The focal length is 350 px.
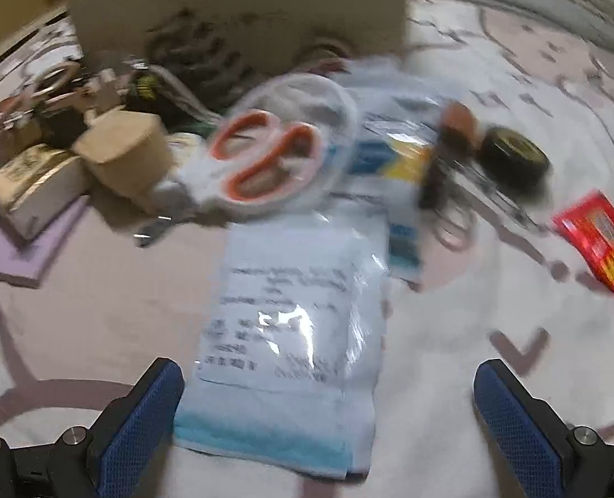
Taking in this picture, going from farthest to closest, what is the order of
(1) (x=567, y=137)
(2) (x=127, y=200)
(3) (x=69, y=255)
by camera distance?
1. (1) (x=567, y=137)
2. (2) (x=127, y=200)
3. (3) (x=69, y=255)

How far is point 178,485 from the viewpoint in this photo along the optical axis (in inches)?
3.25

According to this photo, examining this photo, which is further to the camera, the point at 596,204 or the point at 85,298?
the point at 596,204

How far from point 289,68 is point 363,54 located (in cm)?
5.8

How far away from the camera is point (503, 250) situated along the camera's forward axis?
138 millimetres

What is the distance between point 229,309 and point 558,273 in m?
0.14

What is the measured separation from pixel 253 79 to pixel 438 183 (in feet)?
0.45

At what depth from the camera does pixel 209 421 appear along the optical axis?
92mm

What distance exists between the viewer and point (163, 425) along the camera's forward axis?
87 millimetres

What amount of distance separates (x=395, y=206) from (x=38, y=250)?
17.4 cm

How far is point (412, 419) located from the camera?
0.10 meters

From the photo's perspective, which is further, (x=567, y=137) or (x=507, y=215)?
(x=567, y=137)

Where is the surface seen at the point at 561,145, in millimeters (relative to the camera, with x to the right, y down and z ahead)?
(184, -79, 194)

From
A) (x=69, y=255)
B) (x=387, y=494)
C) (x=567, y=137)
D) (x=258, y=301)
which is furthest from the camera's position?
(x=567, y=137)

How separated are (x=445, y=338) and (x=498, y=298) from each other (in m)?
0.03

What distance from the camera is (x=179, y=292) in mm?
129

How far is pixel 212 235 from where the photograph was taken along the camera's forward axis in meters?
0.15

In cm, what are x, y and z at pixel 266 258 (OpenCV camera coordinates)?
(-1.5, 0.4, 12.6)

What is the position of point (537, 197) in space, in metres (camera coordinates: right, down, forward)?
(0.128, -0.030, 0.161)

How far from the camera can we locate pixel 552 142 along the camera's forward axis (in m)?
0.20

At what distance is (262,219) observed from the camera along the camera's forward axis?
140mm

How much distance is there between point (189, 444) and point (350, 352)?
59 mm

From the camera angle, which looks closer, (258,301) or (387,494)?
(387,494)
